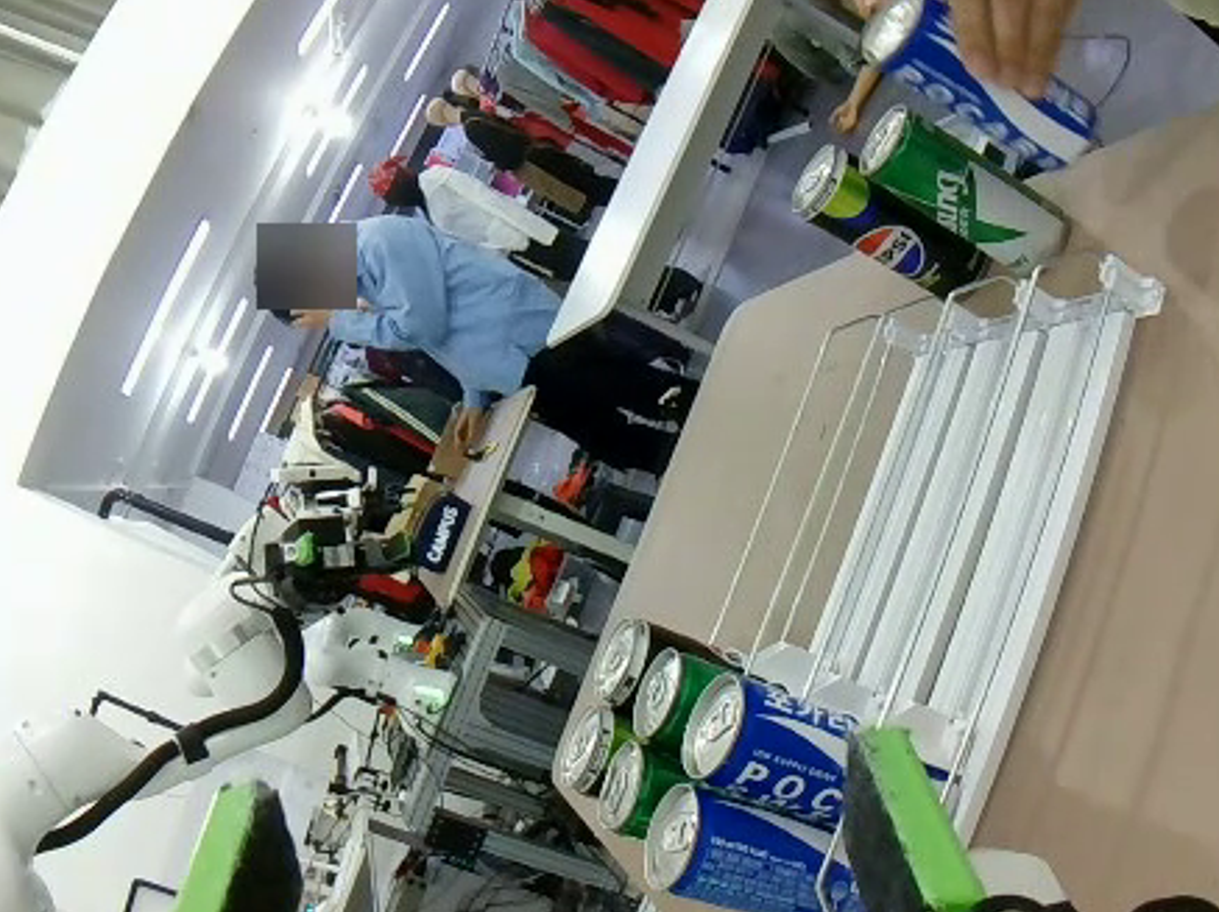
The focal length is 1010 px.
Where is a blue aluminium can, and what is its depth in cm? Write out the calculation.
Position in the image: (762, 746)
Opposite edges: (752, 801), (789, 696)
Span in the image = √((789 − 752)² + (801 − 696)²) = 111 px
True span ≈ 5.3 cm
Distance from the camera = focal length × true span ÷ span in the image = 1010 × 5.3 ÷ 111 = 48.2 cm
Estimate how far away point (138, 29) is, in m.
3.537
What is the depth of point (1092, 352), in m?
0.524
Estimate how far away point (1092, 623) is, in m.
0.457
